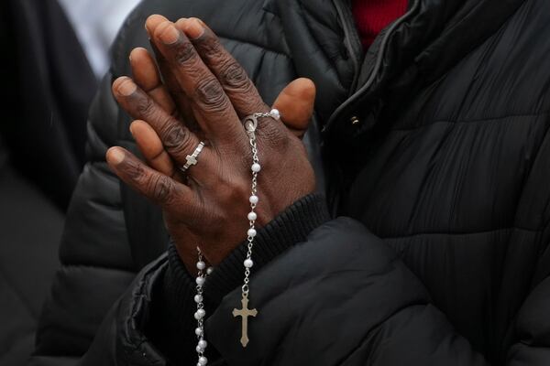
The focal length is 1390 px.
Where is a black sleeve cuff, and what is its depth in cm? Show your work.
Location: (234, 263)
Opposite edges: (162, 317), (325, 203)
Span in pixels = √((325 - 162)² + (317 - 203)²) = 199 px
Actual span ≈ 15.8 cm
Distance = focal length · actual span / span in pixels = 1390 · 15.8 / 199 = 110.4 cm
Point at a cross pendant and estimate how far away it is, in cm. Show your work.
Location: (245, 317)
Opposite edges: (244, 294), (245, 346)
Span in pixels = √((245 - 244)² + (346 - 294)²) = 52 px
Actual span ≈ 4.1 cm
Distance = focal length · actual span / span in pixels = 1390 · 4.1 / 52 = 109.6 cm
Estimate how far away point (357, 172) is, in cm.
123.1
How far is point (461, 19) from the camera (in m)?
1.151
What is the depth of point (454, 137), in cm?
115.0
